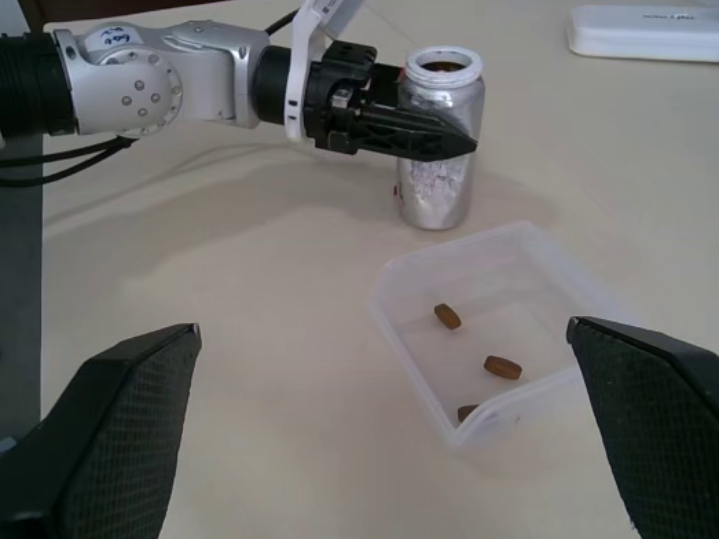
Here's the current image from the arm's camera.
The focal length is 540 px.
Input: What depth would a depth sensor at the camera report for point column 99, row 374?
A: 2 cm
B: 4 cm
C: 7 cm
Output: C
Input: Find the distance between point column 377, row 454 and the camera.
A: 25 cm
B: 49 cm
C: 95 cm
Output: A
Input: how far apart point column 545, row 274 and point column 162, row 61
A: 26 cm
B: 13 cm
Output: A
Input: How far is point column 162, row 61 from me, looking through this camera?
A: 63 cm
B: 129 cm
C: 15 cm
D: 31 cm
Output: D
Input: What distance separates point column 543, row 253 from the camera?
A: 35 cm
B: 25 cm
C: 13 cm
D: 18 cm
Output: A
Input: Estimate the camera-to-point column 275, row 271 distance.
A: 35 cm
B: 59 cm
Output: A
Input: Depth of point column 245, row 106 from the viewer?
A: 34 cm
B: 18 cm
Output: A
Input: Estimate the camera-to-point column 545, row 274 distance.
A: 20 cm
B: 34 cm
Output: B
